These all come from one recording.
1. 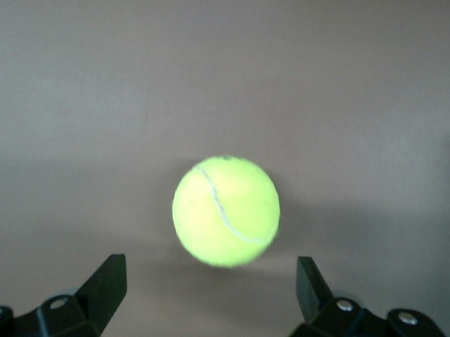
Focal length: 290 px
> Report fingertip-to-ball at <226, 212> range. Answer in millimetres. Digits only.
30
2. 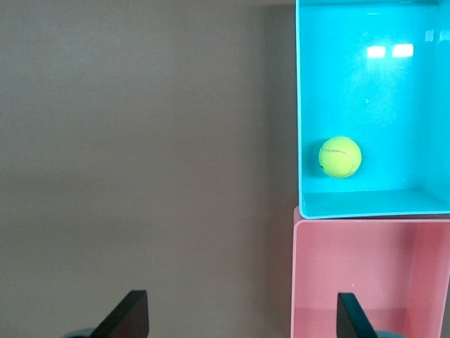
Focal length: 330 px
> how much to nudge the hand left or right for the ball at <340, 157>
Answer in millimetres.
right 123
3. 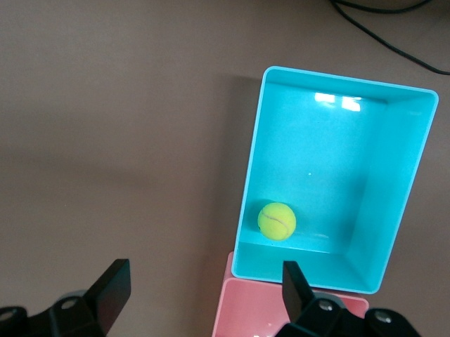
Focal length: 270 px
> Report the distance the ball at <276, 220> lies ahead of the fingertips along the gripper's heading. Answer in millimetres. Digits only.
282
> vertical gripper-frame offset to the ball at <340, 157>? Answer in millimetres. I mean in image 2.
up 57
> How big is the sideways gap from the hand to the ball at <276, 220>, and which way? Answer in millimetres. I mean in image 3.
right 96
